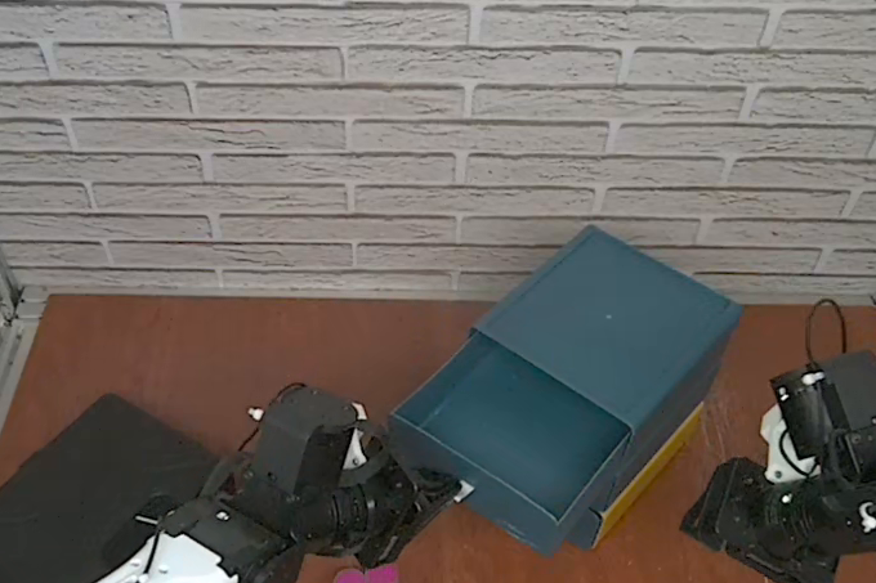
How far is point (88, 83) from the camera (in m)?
1.034
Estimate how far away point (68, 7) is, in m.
0.961
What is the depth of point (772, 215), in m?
1.174
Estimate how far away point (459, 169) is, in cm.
112.4
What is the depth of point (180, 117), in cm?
106.5
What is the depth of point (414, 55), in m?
1.006
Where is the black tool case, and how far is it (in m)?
(57, 463), 1.013 m
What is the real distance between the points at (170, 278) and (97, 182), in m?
0.173
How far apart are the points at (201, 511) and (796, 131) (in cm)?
83.0
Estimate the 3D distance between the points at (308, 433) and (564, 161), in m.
0.624
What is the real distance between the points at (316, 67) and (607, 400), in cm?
49.1
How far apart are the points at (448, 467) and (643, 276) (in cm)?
30.6
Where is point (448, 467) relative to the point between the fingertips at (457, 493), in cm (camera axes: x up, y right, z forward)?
2.3, -0.8, -0.4
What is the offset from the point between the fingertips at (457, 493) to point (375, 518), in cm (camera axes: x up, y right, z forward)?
-0.8, -7.0, -9.8
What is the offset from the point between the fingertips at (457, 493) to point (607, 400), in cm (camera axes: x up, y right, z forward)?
8.2, 13.5, 1.6
